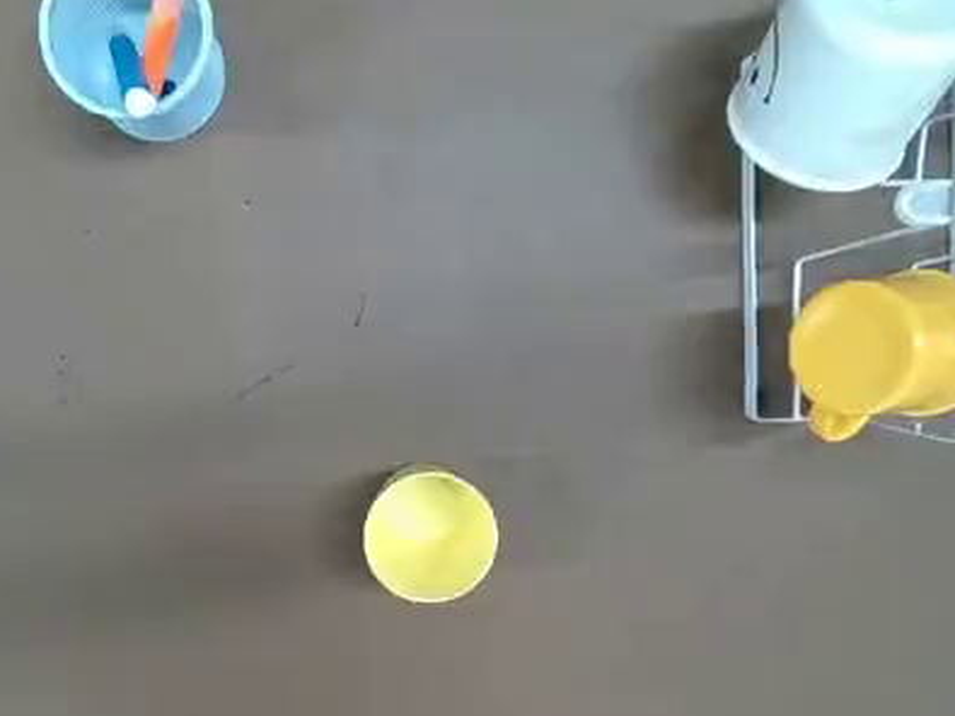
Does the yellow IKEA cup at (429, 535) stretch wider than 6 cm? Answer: Yep
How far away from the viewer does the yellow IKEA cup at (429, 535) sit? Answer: 54.3 cm
